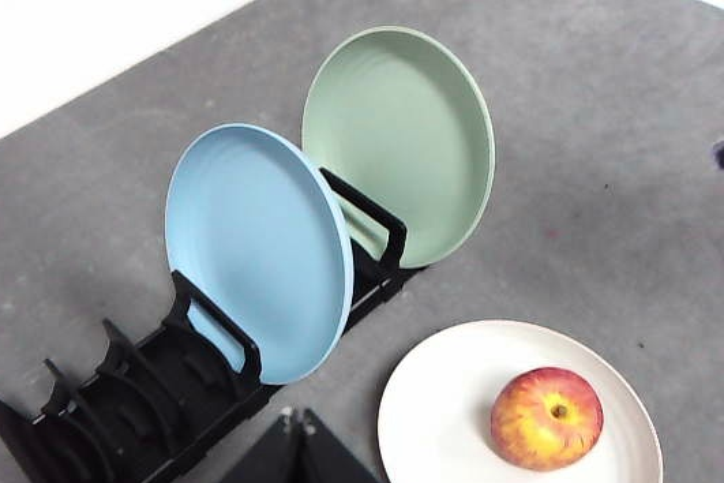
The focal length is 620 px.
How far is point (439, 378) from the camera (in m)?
0.512
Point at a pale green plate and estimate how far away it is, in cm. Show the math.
Position in the image: (404, 141)
Edge pixels: (335, 51), (478, 220)
Apparent size = sqrt((478 - 335)^2 + (220 - 51)^2) = 221 px
Physical size ≈ 18.9 cm
Depth = focal length * physical size / apparent size = 620 * 18.9 / 221 = 53.0 cm
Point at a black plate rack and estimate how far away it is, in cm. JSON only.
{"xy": [126, 442], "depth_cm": 48.6}
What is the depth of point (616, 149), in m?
0.662
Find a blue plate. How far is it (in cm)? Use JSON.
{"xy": [254, 250], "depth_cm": 49.9}
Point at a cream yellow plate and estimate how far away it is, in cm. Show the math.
Position in the image: (451, 429)
Edge pixels: (376, 433), (657, 438)
Apparent size = sqrt((657 - 376)^2 + (438 - 433)^2) = 281 px
Physical size ≈ 20.5 cm
Depth = focal length * physical size / apparent size = 620 * 20.5 / 281 = 45.2 cm
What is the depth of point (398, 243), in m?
0.531
